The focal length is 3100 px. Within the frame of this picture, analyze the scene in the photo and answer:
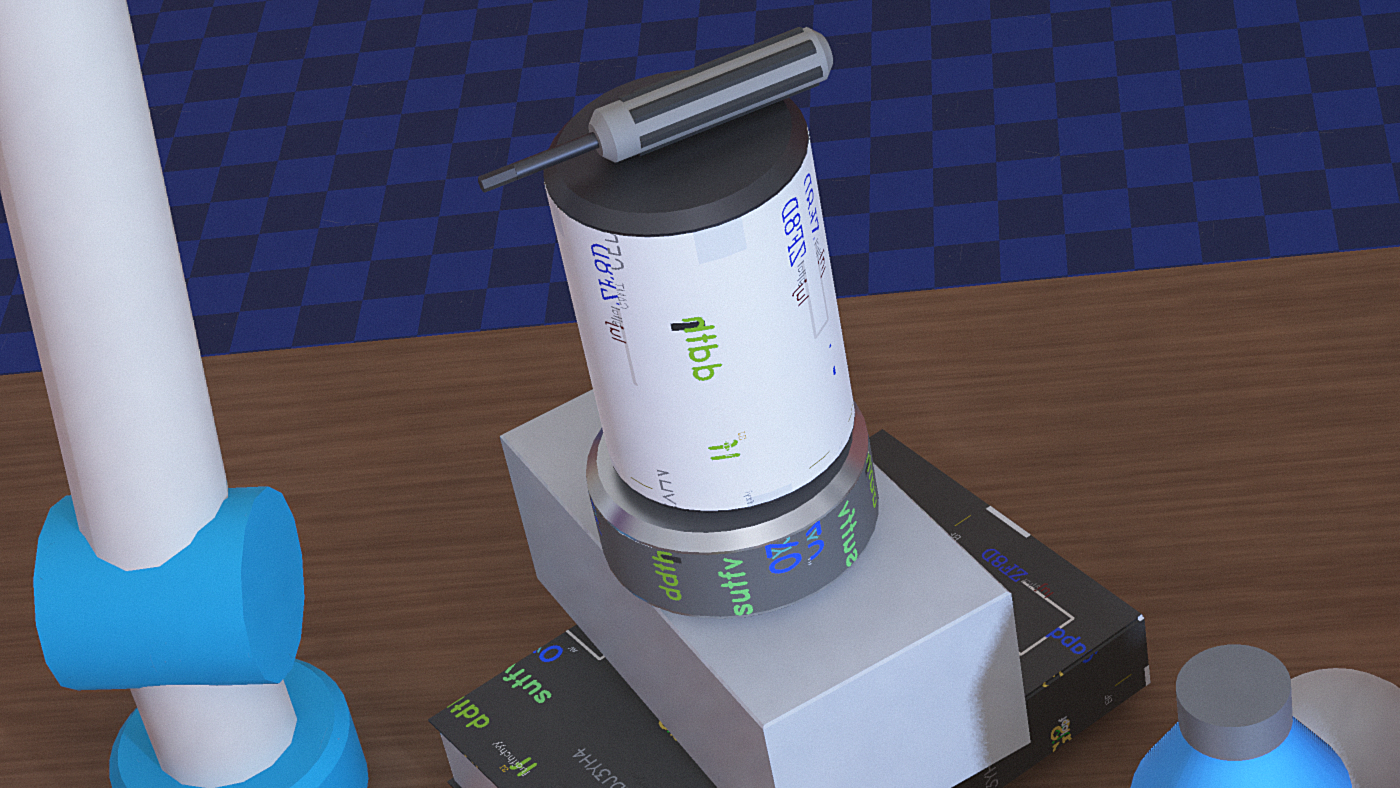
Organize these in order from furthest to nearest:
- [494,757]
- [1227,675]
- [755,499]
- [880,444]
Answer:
1. [880,444]
2. [494,757]
3. [755,499]
4. [1227,675]

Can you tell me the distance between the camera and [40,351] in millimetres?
924

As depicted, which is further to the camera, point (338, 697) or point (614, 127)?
point (338, 697)

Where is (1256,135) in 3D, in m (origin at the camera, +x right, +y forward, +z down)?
(0.428, 2.383, -0.199)

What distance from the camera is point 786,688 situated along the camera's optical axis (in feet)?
2.916

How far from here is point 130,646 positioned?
3.102 ft

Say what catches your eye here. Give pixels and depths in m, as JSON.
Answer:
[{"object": "screwdriver", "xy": [690, 102], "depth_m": 0.841}]

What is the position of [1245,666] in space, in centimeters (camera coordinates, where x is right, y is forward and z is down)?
(14.4, 82.0, 7.2)

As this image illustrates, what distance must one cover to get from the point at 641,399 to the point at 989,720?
15.3cm

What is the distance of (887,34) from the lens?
8.418ft

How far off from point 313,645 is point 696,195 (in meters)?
0.325

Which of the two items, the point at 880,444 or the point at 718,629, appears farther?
the point at 880,444

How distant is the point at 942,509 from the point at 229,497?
0.238 metres

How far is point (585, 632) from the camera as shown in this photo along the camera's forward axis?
3.316 ft

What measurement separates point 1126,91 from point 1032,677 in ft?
5.051

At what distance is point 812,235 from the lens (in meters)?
0.855

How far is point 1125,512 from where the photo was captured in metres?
1.076

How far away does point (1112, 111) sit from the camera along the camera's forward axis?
2.436m
